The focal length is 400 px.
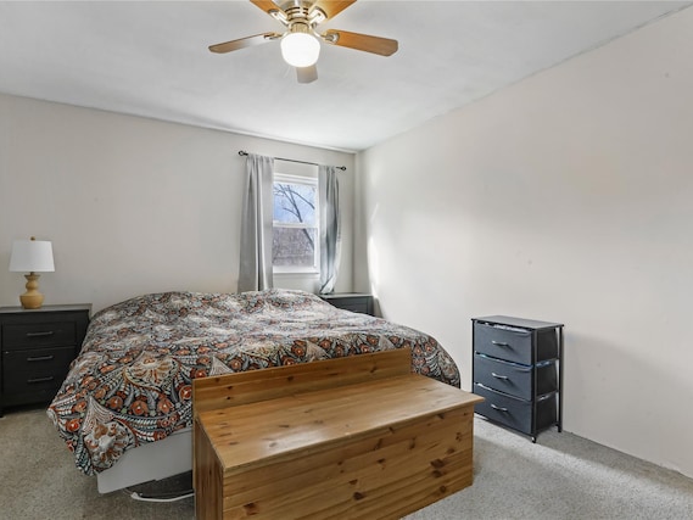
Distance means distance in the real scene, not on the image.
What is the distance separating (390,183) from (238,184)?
1.59 meters

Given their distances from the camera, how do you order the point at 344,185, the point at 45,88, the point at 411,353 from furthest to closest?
the point at 344,185 → the point at 45,88 → the point at 411,353

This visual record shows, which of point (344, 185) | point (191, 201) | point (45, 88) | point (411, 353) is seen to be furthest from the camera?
point (344, 185)

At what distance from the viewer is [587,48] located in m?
2.43

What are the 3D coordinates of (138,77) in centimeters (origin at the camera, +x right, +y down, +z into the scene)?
(-148, -130, 282)

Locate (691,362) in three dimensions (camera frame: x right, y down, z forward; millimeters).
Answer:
(1774, 526, 2040)

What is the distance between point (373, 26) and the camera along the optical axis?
7.31 feet

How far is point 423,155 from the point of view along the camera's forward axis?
3.79 meters

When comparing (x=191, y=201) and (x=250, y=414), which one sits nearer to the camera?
(x=250, y=414)

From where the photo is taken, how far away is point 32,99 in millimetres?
3206

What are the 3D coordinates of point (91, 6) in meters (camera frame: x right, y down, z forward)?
(-1.31, -1.30, 2.04)

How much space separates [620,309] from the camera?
2.33m

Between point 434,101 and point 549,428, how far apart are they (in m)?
2.57

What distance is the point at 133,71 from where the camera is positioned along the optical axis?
2735mm

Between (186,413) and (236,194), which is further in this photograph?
(236,194)

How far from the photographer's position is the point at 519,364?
2.49 meters

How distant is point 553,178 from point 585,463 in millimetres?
1744

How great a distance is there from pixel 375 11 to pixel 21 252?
113 inches

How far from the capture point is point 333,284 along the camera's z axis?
178 inches

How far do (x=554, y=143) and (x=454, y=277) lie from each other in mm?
1303

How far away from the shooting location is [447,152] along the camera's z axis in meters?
3.52

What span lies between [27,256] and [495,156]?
354cm
